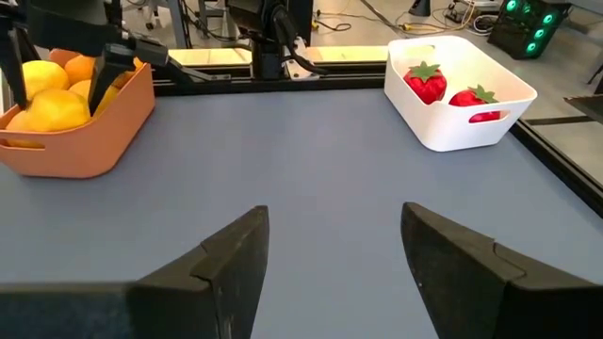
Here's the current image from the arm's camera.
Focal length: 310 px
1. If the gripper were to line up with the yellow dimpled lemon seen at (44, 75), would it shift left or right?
Easy: left.
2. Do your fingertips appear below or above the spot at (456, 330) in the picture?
In the picture, the fingertips are above the spot at (456, 330).
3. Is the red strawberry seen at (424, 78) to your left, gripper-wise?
no
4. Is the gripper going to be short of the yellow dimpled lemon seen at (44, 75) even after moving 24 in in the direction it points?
no
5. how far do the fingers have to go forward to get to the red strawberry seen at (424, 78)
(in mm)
Something like 364 mm.
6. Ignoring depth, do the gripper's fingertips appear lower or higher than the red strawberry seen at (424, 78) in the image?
The gripper's fingertips are lower in the image.
